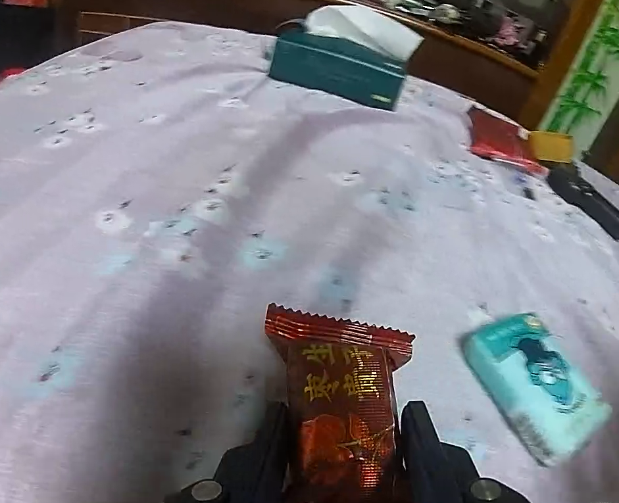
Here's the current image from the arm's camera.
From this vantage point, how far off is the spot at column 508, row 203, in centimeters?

roughly 33.1 centimetres

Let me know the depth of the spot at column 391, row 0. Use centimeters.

roughly 67.5 centimetres

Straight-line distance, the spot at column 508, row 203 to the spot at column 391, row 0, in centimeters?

roughly 56.8 centimetres

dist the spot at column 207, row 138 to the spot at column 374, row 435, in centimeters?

roughly 24.8 centimetres

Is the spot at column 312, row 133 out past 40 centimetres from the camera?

no

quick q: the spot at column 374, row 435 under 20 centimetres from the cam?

yes

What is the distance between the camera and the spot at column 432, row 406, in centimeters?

roughly 15.8 centimetres

